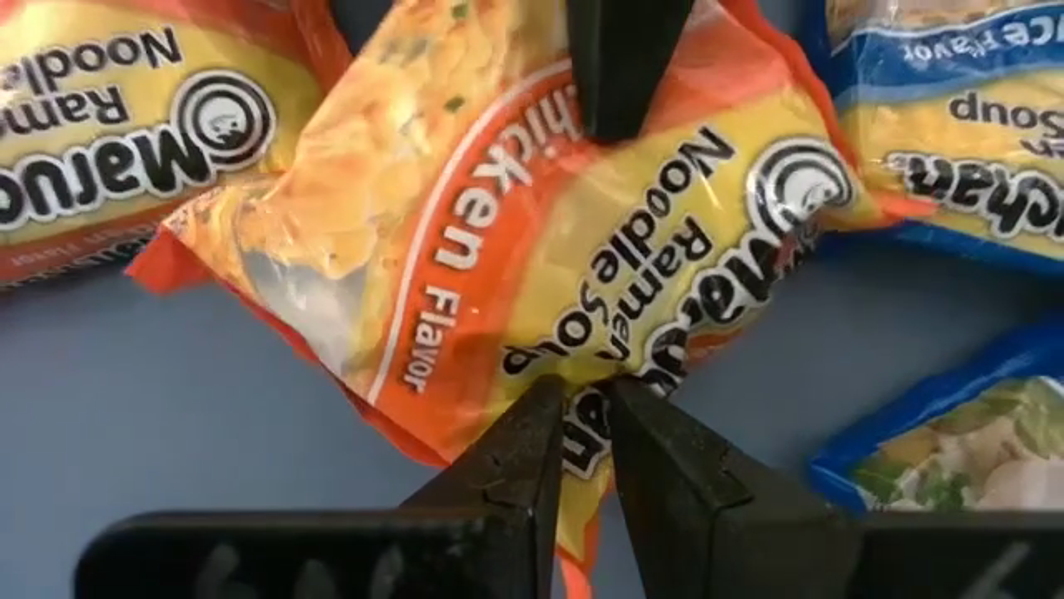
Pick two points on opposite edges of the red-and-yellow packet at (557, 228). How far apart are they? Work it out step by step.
Real size ≈ 9.0 cm
Edges: (351, 67), (713, 350)
Apparent size = √((713 − 351)² + (350 − 67)²) = 459 px
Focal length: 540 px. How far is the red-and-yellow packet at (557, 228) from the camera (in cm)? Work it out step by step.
Distance from the camera = focal length × real size ÷ apparent size = 540 × 9.0 ÷ 459 = 10.6 cm
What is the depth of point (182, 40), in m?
0.12
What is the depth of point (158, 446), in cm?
13.9
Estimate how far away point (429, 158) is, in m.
0.10
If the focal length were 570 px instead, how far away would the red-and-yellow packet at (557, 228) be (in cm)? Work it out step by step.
Distance from the camera = focal length × real size ÷ apparent size = 570 × 9.0 ÷ 459 = 11.2 cm
